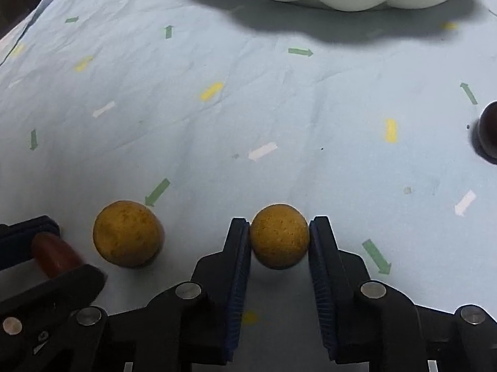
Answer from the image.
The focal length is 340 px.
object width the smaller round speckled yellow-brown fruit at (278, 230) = 2 centimetres
